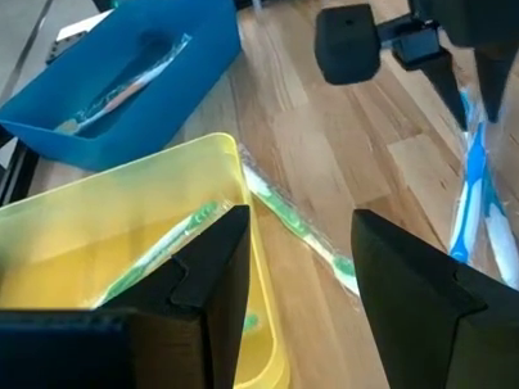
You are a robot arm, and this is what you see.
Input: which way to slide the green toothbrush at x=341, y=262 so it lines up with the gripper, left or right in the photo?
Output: left
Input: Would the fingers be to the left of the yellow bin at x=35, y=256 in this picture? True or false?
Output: false
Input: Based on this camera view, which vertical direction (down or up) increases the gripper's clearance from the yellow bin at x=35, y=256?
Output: up
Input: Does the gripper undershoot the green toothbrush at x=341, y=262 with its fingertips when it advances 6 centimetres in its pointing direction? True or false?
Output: true
